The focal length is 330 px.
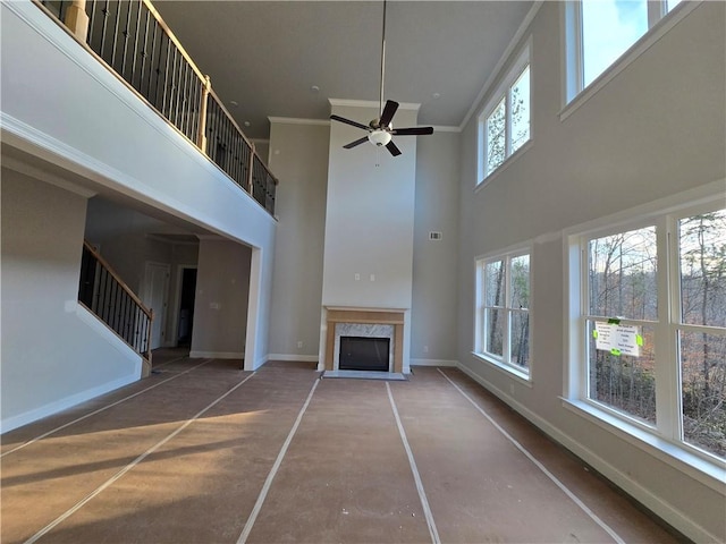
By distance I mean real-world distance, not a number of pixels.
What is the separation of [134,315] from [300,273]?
3.02 metres

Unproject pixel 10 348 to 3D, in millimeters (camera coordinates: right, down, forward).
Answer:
(-3474, 755, 3256)

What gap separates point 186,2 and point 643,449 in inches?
271

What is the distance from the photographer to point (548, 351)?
364cm

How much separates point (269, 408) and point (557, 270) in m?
3.71

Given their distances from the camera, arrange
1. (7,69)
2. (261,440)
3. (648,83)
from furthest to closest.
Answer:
1. (261,440)
2. (648,83)
3. (7,69)

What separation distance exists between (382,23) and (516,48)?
6.48 feet

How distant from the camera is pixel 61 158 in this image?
6.77 ft

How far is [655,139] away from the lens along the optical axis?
7.78 feet

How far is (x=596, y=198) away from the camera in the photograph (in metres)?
2.96

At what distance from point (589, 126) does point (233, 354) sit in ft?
23.1

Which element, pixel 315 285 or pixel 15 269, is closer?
pixel 15 269

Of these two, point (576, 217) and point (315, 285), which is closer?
point (576, 217)

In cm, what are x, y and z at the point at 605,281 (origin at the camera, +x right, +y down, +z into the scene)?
(223, 9, 304)

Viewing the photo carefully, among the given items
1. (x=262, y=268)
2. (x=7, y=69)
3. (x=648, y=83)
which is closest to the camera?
(x=7, y=69)

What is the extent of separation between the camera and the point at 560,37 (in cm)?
360

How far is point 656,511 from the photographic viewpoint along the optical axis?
7.23 feet

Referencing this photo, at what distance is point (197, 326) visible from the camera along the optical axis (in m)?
7.08

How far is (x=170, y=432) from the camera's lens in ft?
10.9

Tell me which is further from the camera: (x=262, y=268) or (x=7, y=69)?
(x=262, y=268)

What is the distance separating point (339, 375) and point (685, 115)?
534cm

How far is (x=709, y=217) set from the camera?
7.00 feet

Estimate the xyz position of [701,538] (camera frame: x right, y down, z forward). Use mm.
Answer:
(1969, 1554, 1920)
